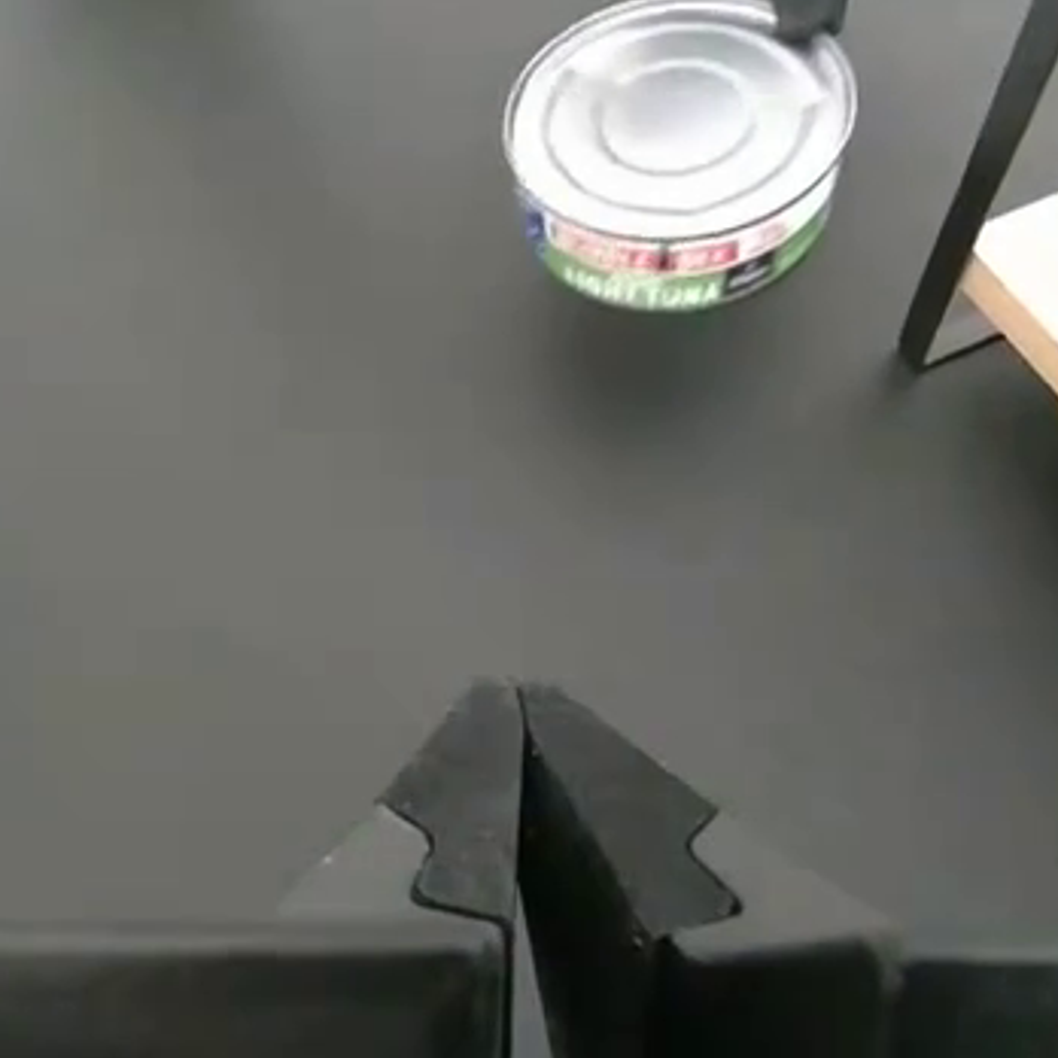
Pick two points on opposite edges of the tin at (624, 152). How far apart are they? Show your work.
Physical span ≈ 8.2 cm
Edge pixels: (506, 152), (840, 152)
Span in pixels = 840 − 506 = 334 px
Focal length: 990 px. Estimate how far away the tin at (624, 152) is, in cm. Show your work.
Distance from the camera = focal length × physical span / span in pixels = 990 × 8.2 / 334 = 24.3 cm
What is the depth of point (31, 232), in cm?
35.0
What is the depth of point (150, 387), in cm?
31.1
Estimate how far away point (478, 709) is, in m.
0.097
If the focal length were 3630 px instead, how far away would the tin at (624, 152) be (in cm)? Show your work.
Distance from the camera = focal length × physical span / span in pixels = 3630 × 8.2 / 334 = 89.1 cm
